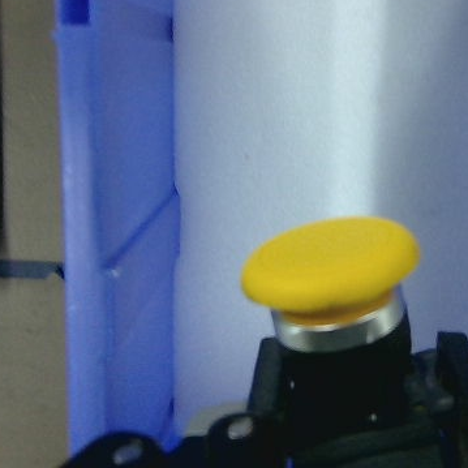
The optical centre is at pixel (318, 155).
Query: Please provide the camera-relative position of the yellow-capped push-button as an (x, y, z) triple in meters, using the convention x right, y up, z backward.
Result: (0.003, -0.029, -0.149)
